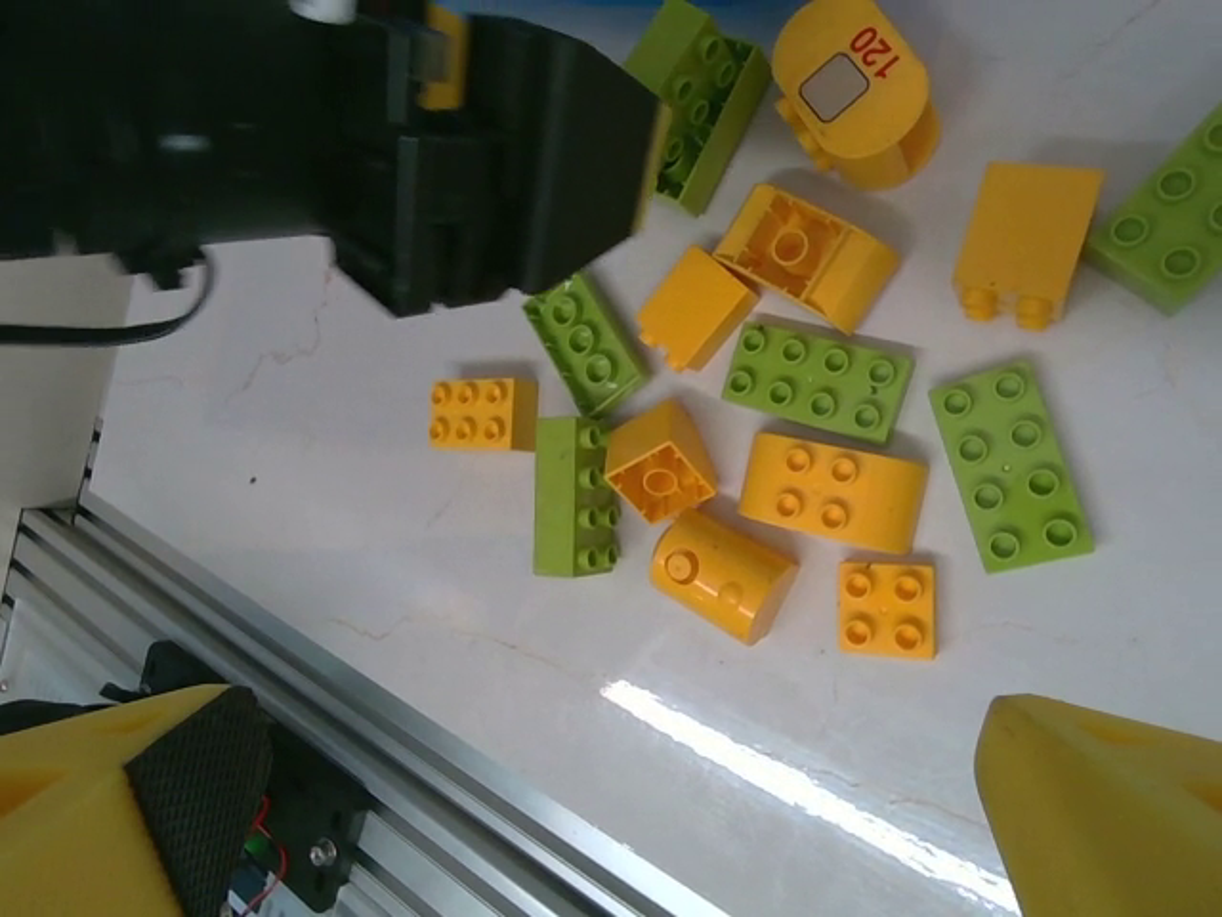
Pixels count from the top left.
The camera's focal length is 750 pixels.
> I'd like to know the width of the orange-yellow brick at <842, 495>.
Roughly 3.1 centimeters
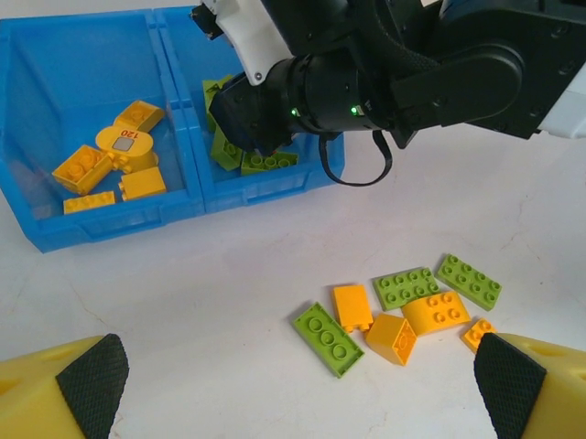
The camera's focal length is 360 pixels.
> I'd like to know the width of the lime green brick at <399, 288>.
Roughly 2.9 centimeters
